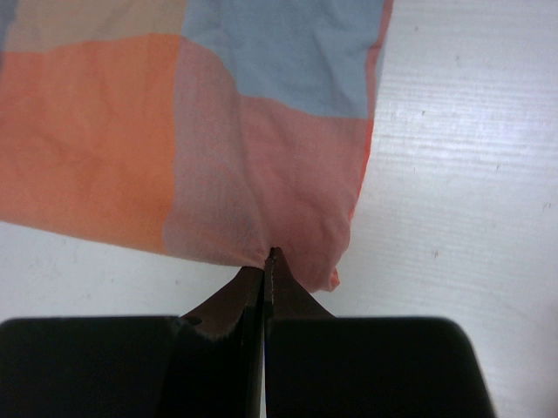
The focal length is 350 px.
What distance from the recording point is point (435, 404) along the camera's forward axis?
2.9cm

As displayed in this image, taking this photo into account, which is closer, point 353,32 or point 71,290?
point 353,32

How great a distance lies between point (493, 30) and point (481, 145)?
0.055 metres

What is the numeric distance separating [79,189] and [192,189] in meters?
0.072

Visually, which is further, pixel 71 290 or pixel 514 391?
pixel 71 290

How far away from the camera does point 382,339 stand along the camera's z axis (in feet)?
0.105

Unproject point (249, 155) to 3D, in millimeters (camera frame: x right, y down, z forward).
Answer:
(-16, -30, 182)

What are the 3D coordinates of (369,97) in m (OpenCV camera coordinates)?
(0.045, -0.057, 0.173)

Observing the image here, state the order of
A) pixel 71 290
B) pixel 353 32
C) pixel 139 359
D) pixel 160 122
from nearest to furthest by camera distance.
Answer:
pixel 139 359 → pixel 353 32 → pixel 160 122 → pixel 71 290

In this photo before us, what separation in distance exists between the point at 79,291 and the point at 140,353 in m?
0.228

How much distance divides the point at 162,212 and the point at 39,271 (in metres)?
0.106

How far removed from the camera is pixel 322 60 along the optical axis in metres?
0.172

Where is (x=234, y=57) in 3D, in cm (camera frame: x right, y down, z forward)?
(-2.4, -8.1, 18.0)

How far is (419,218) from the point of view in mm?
179

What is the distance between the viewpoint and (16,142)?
21.5cm

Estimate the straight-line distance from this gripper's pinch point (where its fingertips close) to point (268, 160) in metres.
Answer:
0.055

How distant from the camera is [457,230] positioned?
175 mm

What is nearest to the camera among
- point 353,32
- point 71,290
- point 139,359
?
point 139,359

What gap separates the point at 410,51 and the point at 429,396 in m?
0.181

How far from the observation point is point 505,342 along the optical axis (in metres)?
0.175

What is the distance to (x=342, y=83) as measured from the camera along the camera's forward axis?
0.562 ft

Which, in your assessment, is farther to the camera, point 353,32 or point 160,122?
point 160,122

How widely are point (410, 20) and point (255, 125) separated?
94 mm

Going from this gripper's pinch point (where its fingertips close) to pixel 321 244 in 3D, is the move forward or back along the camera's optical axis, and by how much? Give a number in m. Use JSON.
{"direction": "forward", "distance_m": 0.031}

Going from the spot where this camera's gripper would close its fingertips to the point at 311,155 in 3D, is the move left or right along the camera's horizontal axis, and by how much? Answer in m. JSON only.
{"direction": "right", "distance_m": 0.021}

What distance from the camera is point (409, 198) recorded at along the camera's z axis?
179 millimetres

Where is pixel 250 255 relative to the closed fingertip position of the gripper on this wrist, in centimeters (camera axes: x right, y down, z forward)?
(-1.1, 0.5, 3.7)
